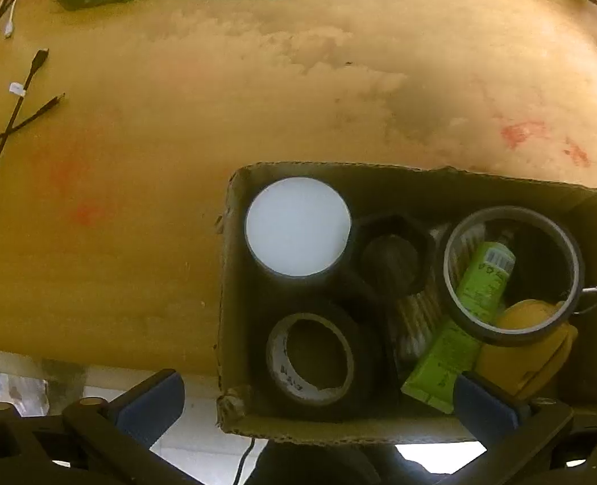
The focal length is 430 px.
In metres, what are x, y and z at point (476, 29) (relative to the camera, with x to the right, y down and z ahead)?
(0.155, -0.198, 0.321)

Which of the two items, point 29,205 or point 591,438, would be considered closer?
point 591,438

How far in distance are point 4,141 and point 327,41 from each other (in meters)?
0.27

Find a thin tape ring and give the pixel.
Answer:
(573, 268)

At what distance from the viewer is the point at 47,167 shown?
0.25 m

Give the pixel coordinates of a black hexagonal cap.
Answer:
(392,256)

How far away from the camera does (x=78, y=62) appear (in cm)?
28.8

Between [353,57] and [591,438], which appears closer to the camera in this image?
[591,438]

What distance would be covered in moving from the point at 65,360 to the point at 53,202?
10.4 cm

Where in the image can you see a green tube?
[456,334]

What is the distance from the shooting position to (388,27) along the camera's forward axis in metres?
0.33

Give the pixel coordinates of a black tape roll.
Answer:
[316, 359]

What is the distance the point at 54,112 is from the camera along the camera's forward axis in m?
0.27

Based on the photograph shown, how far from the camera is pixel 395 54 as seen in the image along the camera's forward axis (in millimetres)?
320

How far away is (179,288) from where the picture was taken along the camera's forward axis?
253 mm

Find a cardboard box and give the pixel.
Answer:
(232, 296)

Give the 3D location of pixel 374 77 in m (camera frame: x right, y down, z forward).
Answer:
(0.059, -0.134, 0.318)

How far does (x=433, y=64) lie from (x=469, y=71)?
0.03 meters

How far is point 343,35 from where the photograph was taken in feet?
1.07

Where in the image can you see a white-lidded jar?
[298, 227]

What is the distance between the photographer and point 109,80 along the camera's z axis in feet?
0.95

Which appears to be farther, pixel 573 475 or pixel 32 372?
pixel 32 372

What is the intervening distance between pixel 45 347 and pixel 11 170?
0.417ft
